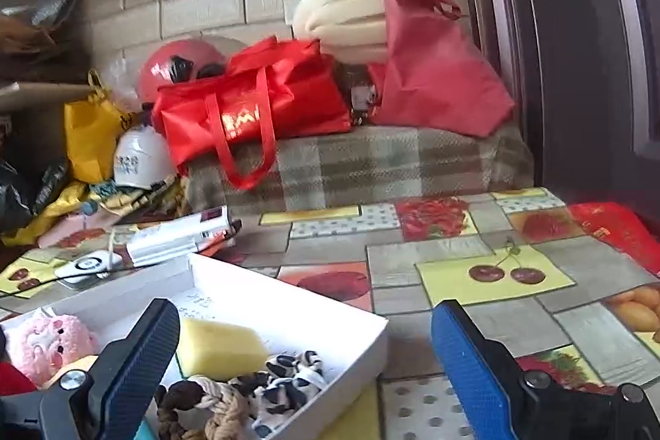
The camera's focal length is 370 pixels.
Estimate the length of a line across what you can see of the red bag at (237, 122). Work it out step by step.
Physical size ~ 37.3 cm
Endpoints: (171, 153), (333, 79)
Size in the image = sqrt((333 - 171)**2 + (153 - 79)**2) = 178 px
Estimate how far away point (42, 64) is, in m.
0.780
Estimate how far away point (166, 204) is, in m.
0.840
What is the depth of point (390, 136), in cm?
70.6
